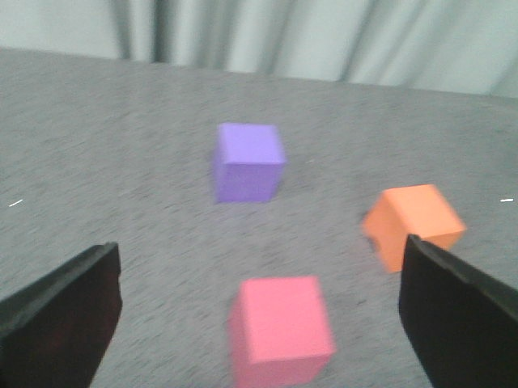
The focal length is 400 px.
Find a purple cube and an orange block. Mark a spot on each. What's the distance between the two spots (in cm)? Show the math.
Purple cube: pixel (248, 155), depth ≈ 39.9 cm
Orange block: pixel (403, 212), depth ≈ 38.6 cm
Offset in the image plane ≈ 16.0 cm
Depth offset = 39.9 - 38.6 = 1.3 cm
Straight-line distance = √(offset in the image plane² + depth offset²) = √(16.0² + 1.3²) = 16.1 cm
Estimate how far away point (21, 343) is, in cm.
6.2
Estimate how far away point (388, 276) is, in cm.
40.3
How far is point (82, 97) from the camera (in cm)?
50.3
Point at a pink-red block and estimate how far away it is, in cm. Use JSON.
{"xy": [281, 337], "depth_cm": 27.5}
